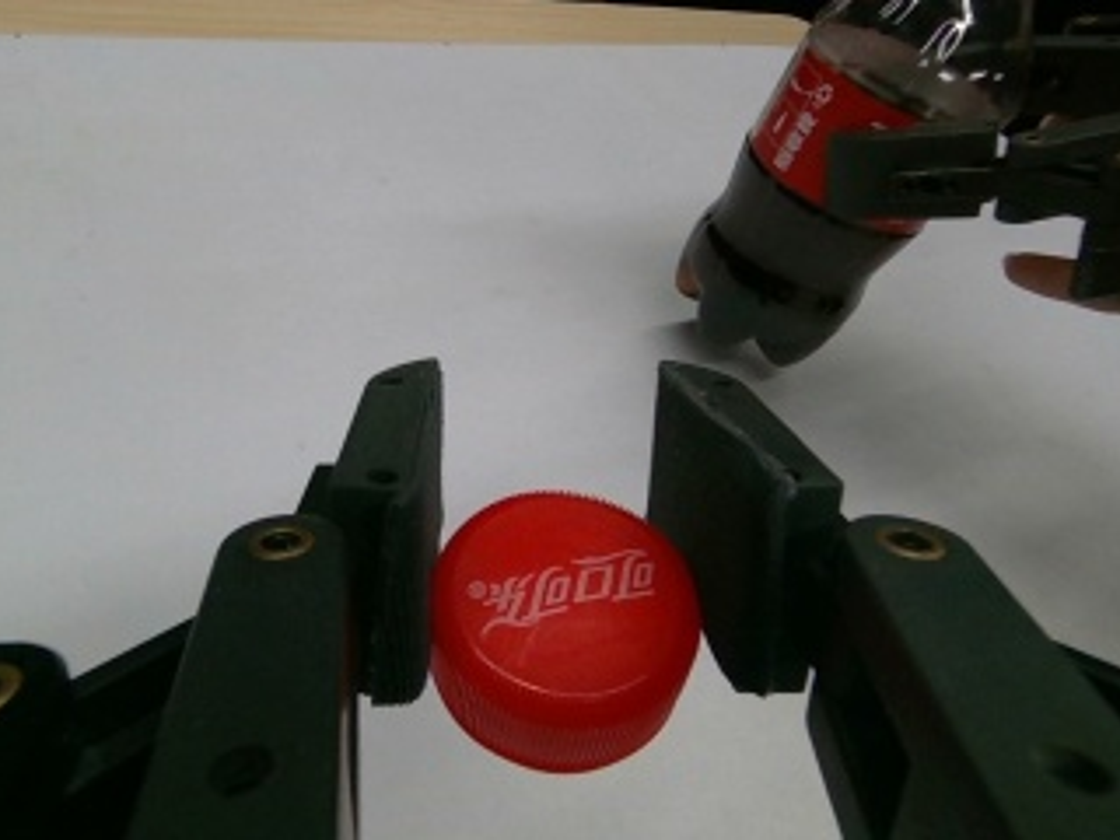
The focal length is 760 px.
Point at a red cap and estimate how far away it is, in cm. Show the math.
Position in the image: (561, 628)
Endpoints: (565, 491), (565, 771)
Span in the image = 771 - 491 = 280 px
True span: about 3.2 cm
Distance = focal length * true span / span in the image = 760 * 3.2 / 280 = 8.7 cm
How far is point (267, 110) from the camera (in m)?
0.317
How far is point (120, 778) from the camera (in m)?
0.064
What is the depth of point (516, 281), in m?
0.295
